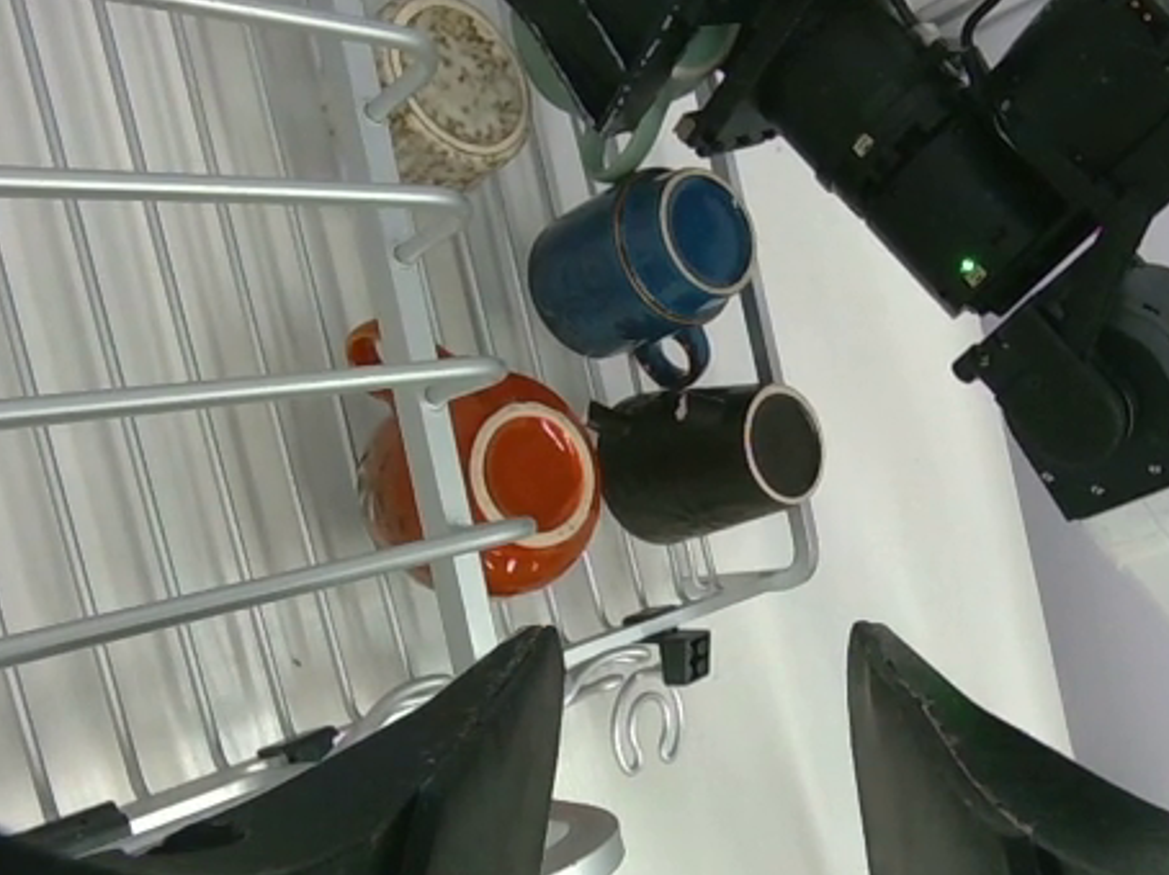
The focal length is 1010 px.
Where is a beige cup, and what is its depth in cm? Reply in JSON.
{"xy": [462, 127], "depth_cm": 36.4}
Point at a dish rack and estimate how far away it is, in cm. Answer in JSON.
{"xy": [112, 701], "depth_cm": 33.3}
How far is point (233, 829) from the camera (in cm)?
7.6
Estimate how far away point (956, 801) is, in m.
0.085
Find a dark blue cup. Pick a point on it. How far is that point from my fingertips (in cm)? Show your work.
Where the fingertips would meet: pixel (701, 651), depth ≈ 14.9 cm
Dark blue cup: pixel (645, 261), depth ≈ 37.7 cm
Ahead = object depth − fingertip depth = 37.7 − 14.9 = 22.8 cm
Right of the fingertips ≈ -2.0 cm
Down from the fingertips ≈ -11.7 cm
Distance = √(ahead² + right² + down²) = √(22.8² + (-2.0)² + (-11.7)²) = 25.7 cm
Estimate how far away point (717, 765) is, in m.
0.533
